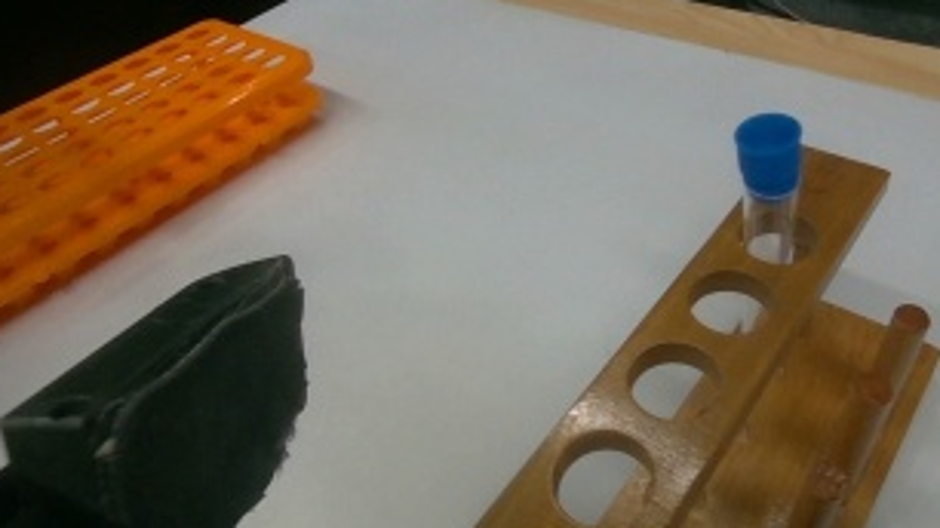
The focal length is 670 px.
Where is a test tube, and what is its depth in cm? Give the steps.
Location: (769, 133)
Edges: (748, 188), (797, 188)
Size in pixels = 797 - 748 = 49 px
True size ≈ 1.2 cm
Distance from the camera = focal length · true size / size in pixels = 670 · 1.2 / 49 = 16.4 cm
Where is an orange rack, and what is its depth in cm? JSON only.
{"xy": [35, 191], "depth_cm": 33.4}
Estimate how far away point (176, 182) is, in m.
0.38
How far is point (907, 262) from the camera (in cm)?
29.3
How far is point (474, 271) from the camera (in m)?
0.32
